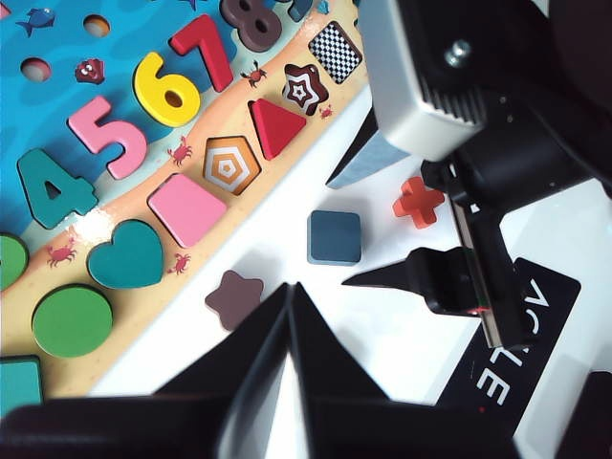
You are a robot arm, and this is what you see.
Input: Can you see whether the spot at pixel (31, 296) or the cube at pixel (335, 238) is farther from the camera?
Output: The cube at pixel (335, 238), I'd say.
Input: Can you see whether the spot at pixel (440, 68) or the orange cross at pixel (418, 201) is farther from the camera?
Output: The orange cross at pixel (418, 201), I'd say.
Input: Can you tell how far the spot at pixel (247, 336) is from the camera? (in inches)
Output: Around 3.4 inches.
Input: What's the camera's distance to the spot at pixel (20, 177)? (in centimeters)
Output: 20.7 centimeters, roughly.
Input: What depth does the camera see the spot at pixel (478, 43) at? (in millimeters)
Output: I'd estimate 120 millimeters.
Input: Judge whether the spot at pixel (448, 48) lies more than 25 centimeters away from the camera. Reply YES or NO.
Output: NO
